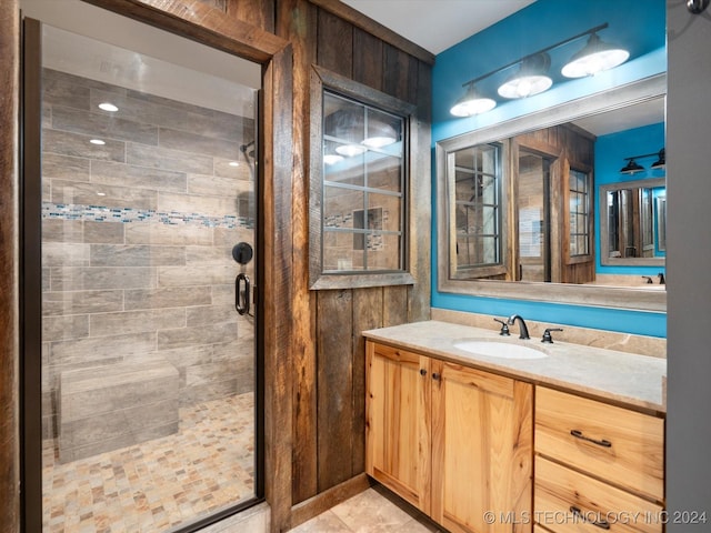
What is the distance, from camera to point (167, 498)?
1.79m

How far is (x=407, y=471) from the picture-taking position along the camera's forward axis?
181 centimetres

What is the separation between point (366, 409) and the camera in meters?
2.05

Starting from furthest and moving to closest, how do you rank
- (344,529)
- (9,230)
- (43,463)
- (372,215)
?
(372,215) → (344,529) → (43,463) → (9,230)

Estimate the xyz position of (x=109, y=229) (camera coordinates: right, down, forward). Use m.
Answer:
(-1.51, -0.23, 2.24)

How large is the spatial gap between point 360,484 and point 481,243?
153 cm

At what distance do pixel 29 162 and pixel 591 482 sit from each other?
7.08ft

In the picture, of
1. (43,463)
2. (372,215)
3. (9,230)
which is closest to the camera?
(9,230)

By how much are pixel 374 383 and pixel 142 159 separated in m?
1.99

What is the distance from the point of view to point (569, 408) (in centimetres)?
123

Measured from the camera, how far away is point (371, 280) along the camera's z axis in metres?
2.04

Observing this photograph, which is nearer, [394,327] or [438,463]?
[438,463]

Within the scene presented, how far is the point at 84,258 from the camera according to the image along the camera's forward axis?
2072mm

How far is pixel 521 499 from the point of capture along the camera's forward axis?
53.7 inches

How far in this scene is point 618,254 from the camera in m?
1.63

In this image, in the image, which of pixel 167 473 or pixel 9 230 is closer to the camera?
pixel 9 230

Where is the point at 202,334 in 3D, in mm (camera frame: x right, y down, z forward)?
(-1007, 451, 2410)

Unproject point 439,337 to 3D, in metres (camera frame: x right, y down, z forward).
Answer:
(0.44, 0.37, 1.90)

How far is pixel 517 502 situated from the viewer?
138 centimetres

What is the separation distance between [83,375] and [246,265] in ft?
3.68

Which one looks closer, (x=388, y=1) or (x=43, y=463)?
(x=43, y=463)

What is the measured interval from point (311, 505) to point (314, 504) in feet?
0.06

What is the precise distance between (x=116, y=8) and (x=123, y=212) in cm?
126
